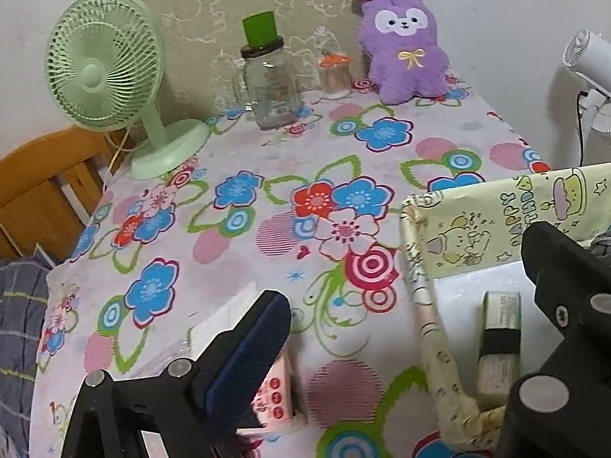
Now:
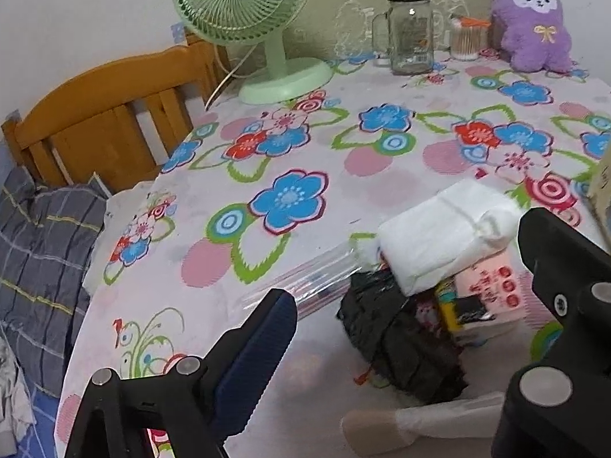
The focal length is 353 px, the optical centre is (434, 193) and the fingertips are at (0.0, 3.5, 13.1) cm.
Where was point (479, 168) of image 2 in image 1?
[304, 246]
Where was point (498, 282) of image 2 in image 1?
[268, 394]
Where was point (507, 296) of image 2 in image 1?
[274, 408]
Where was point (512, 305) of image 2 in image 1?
[277, 417]
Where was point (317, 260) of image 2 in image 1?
[164, 353]
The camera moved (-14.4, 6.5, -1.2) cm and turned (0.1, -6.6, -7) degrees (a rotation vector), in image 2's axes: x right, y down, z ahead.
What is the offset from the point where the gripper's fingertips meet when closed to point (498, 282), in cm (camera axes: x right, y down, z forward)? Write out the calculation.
Match in image 1: (268, 394)
Lens distortion: too large to triangulate
Estimated depth ≈ 21.2 cm
Right of the camera ≈ 4.0 cm
Down from the camera ≈ 5.6 cm
Offset = (right, down, depth) − fingertips = (4.0, 5.6, 21.2) − (0.0, 3.5, 13.1) = (4.0, 2.1, 8.1) cm
Would the fingertips close on that exact spot? no
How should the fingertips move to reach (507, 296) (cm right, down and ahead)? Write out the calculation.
Match in image 1: (274, 408)
Lens distortion: too large to triangulate
Estimated depth ≈ 20.6 cm
Right of the camera ≈ 4.5 cm
Down from the camera ≈ 6.3 cm
Offset = (right, down, depth) − fingertips = (4.5, 6.3, 20.6) − (0.0, 3.5, 13.1) = (4.5, 2.8, 7.5) cm
Would the fingertips close on that exact spot? no
